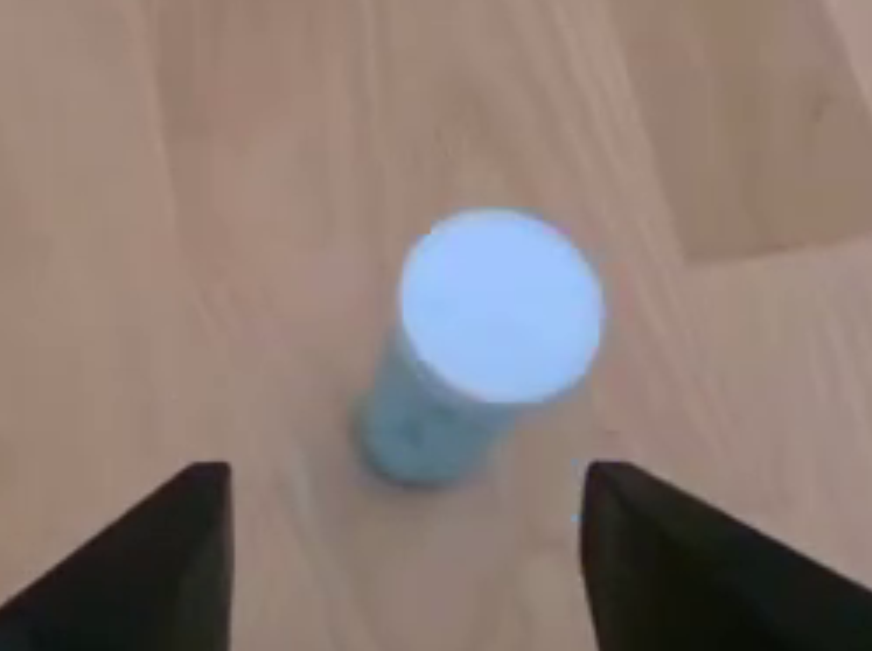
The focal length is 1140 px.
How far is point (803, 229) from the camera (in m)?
0.22
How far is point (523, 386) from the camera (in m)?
0.14
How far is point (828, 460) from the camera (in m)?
0.20
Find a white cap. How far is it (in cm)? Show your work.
Location: (495, 281)
Endpoints: (400, 308), (604, 308)
Span in the image = 604 − 400 = 204 px
Actual span ≈ 2.6 cm
Distance from the camera = focal length × actual span / span in the image = 1140 × 2.6 / 204 = 14.5 cm
